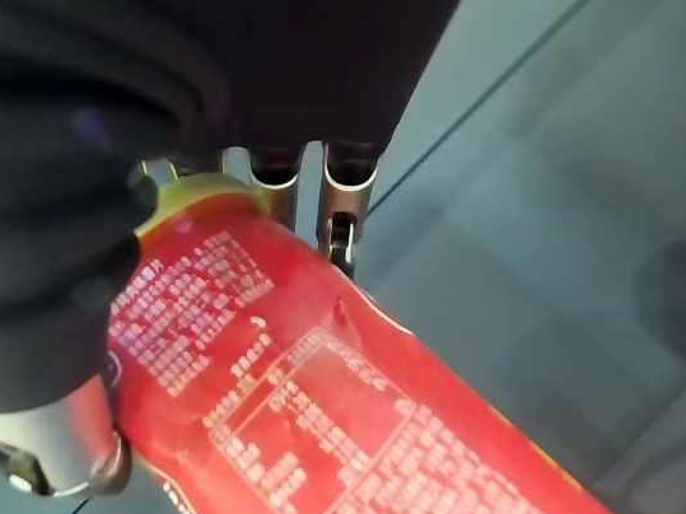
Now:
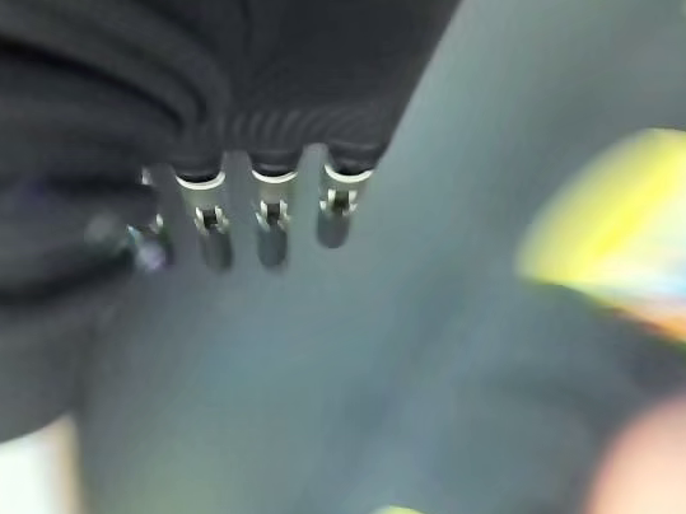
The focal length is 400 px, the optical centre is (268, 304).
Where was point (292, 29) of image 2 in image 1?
on the gripper
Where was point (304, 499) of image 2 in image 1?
hidden
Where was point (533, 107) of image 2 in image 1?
out of view
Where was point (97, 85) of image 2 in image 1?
on the gripper
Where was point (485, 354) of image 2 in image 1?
[488, 253]
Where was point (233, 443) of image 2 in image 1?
hidden
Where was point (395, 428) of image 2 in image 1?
hidden
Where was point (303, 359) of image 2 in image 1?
hidden
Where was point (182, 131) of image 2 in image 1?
on the gripper
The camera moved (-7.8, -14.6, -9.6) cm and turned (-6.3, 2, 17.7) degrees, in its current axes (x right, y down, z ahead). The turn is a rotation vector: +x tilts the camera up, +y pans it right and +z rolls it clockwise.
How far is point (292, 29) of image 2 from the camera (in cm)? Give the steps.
Match in image 1: it moves with the camera, so can't triangulate
Estimated depth ≈ 5.1 cm
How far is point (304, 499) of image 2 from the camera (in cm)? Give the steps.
Match in image 1: hidden, so can't triangulate
Estimated depth ≈ 39.6 cm
